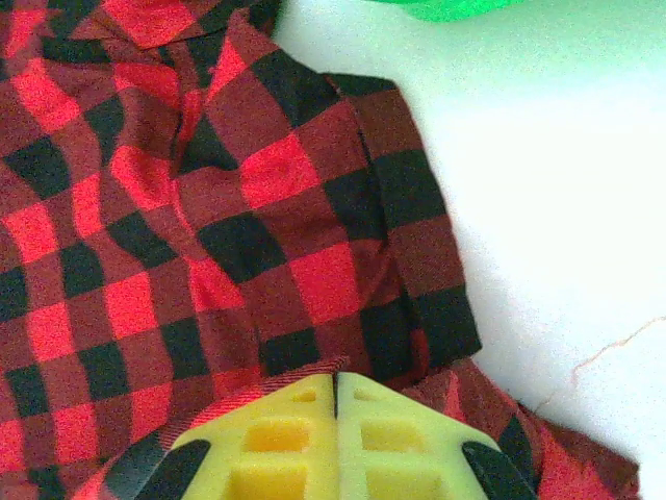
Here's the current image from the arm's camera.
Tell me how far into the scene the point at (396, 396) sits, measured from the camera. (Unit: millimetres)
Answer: 79 mm
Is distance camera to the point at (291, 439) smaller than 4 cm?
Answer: No
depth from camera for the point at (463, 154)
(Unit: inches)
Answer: 8.8 in
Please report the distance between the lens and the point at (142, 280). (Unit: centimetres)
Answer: 27.9 cm
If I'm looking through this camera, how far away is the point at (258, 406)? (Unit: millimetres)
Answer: 74 mm
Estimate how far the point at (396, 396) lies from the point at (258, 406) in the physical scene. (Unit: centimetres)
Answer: 2.6 cm
